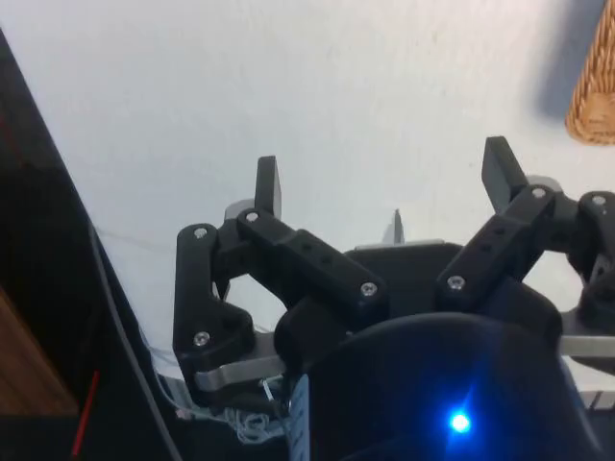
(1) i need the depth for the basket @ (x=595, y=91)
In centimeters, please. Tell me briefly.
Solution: Relative to the camera, the basket @ (x=595, y=91) sits at a depth of 48.7 centimeters.
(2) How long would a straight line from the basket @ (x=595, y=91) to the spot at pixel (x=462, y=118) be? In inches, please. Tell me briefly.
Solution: The Euclidean distance from the basket @ (x=595, y=91) to the spot at pixel (x=462, y=118) measures 5.6 inches.
